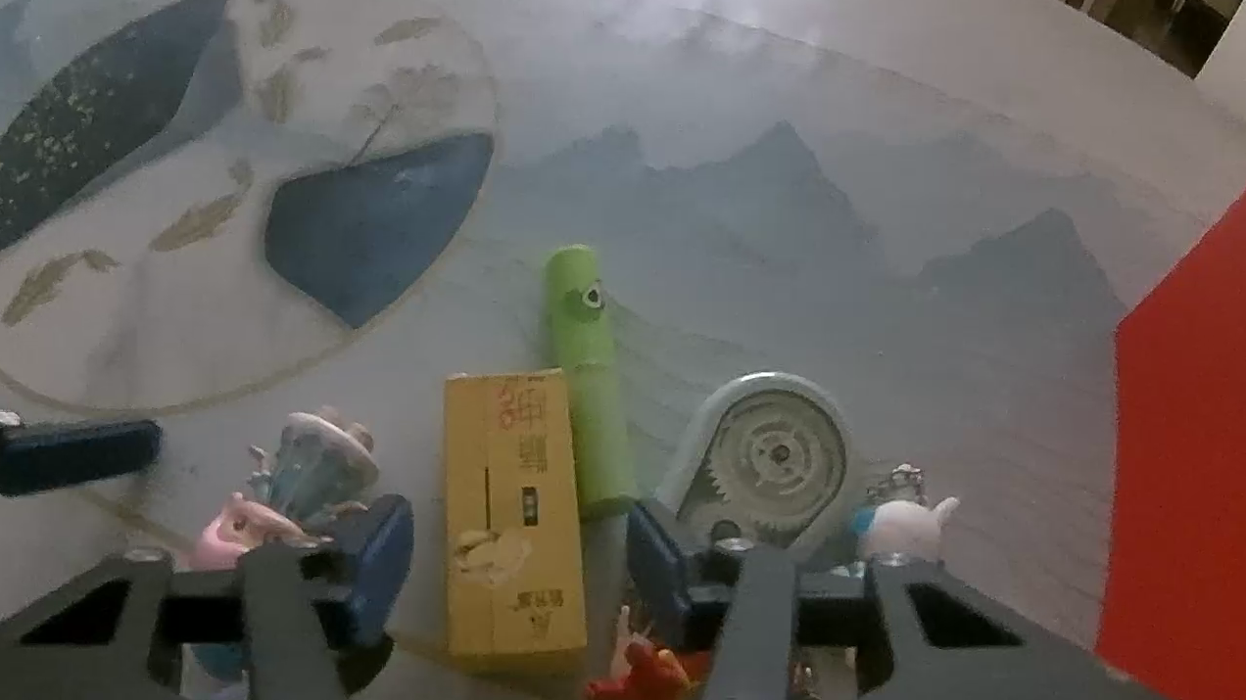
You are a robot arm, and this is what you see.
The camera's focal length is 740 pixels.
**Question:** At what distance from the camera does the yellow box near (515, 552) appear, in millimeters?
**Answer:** 156 millimeters

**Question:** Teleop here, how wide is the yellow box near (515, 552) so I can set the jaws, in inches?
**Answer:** 1.2 inches

